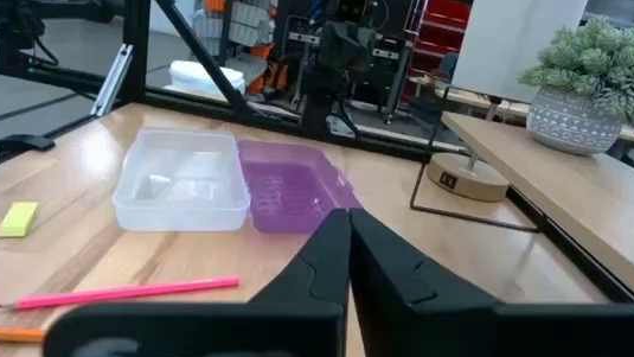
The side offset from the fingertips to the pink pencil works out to 19.5 centimetres to the left.
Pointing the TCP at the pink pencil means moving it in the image down.
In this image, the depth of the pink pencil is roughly 27.5 centimetres.
